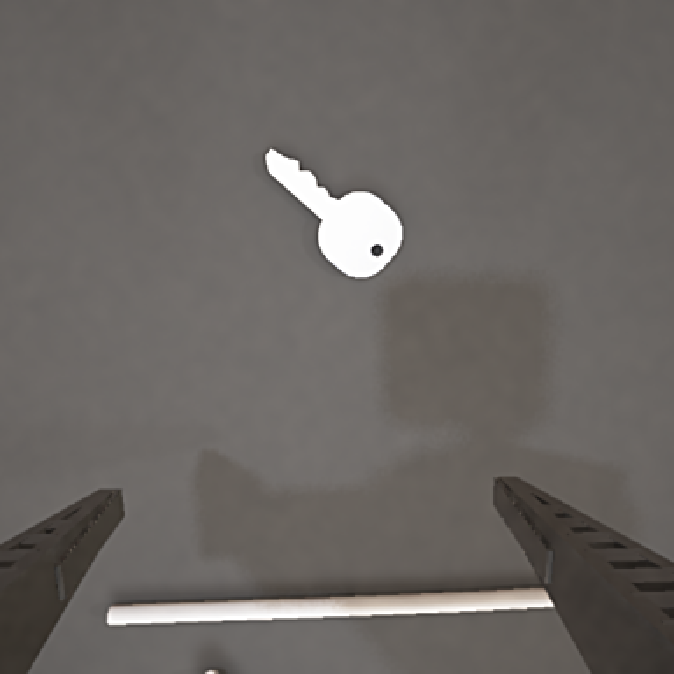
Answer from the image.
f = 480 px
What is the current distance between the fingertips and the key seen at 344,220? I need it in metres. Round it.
0.07 m
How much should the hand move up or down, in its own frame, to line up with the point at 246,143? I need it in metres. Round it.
up 0.08 m
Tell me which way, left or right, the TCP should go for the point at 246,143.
left
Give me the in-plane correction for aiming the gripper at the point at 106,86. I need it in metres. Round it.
left 0.05 m, up 0.09 m
